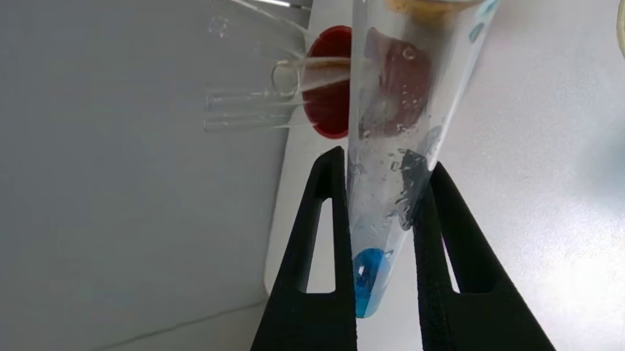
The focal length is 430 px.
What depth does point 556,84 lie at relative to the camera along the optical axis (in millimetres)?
269

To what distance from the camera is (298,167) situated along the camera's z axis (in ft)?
1.709

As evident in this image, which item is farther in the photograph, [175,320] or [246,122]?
[175,320]

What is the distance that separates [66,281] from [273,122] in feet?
0.925

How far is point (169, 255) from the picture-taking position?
518 millimetres

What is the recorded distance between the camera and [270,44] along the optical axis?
18.82 inches

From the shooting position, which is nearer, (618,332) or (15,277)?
(618,332)

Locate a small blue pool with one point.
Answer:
(369,280)

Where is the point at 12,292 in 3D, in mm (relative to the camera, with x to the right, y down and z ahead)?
(-294, 116, 433)

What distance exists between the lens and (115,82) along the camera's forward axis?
1.339 ft

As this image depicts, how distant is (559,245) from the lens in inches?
10.80

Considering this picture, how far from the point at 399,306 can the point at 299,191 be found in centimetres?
19.2

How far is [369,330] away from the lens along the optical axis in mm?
439

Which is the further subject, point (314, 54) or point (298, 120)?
point (298, 120)

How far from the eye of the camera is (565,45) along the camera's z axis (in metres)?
0.262

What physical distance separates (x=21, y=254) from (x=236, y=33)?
0.995ft

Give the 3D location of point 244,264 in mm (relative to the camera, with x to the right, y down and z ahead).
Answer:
(-93, 122, 591)

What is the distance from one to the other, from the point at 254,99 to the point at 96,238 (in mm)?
224
